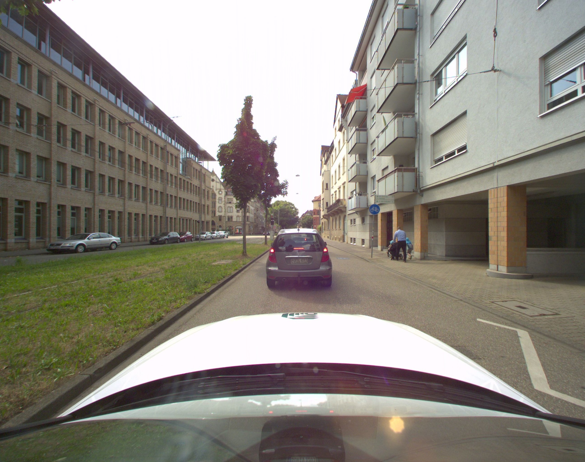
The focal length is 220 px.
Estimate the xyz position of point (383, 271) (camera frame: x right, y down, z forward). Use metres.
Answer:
(3.31, 1.59, 8.39)

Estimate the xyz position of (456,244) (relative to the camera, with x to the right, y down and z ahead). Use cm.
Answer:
(820, 75, 1120)

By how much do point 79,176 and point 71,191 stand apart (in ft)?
5.86

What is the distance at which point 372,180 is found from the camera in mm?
18447

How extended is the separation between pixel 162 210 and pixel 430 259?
3457cm

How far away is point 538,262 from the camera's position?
6.70m

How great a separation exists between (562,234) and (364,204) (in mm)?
11351

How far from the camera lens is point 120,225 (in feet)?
81.5

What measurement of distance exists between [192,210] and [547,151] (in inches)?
1749

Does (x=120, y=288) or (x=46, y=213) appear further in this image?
(x=46, y=213)

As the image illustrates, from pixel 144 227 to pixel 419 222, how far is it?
31.5 meters

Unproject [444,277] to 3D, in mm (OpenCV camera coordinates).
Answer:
(4807, 1526, 7127)

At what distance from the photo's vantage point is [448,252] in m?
11.2

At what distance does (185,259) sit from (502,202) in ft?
43.1

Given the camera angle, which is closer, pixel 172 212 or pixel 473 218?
pixel 473 218

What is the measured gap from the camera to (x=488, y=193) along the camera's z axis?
7.19 meters

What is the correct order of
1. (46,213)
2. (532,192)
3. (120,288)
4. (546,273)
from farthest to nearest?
(46,213) → (532,192) → (546,273) → (120,288)

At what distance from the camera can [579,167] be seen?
4933 millimetres

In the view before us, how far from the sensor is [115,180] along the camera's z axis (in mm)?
23964

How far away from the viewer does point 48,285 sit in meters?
5.81

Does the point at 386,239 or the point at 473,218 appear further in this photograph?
the point at 386,239

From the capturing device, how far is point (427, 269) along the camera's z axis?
8528 millimetres

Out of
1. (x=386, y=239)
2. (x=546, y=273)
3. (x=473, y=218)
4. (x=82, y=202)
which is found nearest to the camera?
(x=546, y=273)
